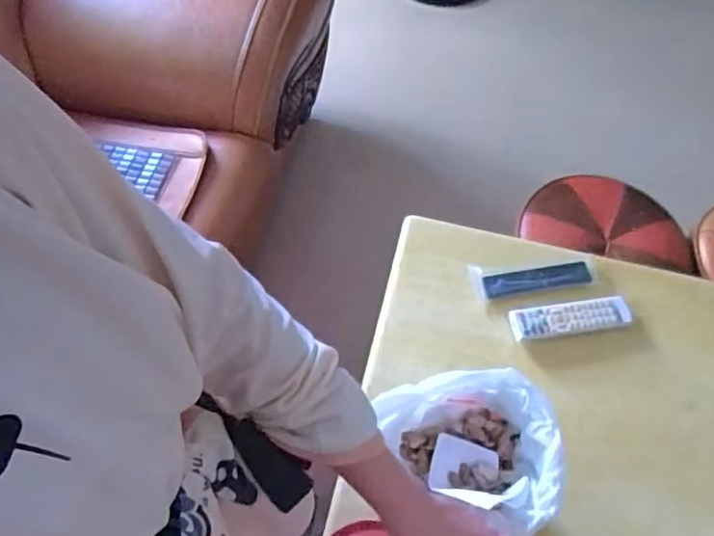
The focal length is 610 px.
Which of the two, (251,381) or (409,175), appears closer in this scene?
(251,381)

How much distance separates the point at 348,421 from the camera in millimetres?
432

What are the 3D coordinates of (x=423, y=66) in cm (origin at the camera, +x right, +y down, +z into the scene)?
(23.9, -73.4, 222.4)

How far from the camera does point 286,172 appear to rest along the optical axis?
140.1cm

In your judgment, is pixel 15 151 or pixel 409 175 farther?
pixel 409 175

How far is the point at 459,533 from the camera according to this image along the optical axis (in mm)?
471

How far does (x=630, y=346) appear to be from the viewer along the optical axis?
37.73 inches

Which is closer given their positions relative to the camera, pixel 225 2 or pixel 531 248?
pixel 531 248

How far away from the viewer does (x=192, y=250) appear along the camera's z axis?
0.36m

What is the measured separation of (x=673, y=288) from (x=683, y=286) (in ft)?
0.07

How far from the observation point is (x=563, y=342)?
949 mm

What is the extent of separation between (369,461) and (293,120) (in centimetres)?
120.7

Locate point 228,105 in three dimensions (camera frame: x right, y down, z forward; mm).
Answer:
(-289, -365, 1345)

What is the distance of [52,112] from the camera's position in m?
0.27

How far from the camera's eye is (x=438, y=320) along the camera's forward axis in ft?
3.21

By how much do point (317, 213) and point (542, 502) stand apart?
144.4 cm

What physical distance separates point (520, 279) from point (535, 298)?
38mm

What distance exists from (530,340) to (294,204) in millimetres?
1223

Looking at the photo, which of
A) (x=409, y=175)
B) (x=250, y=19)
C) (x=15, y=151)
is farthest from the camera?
(x=409, y=175)

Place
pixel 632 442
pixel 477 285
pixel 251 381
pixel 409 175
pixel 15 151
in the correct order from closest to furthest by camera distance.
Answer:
pixel 15 151
pixel 251 381
pixel 632 442
pixel 477 285
pixel 409 175

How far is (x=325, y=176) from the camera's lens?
2.01 metres

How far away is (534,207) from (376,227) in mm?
703

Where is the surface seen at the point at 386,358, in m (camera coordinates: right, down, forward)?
(0.045, 0.137, 0.929)
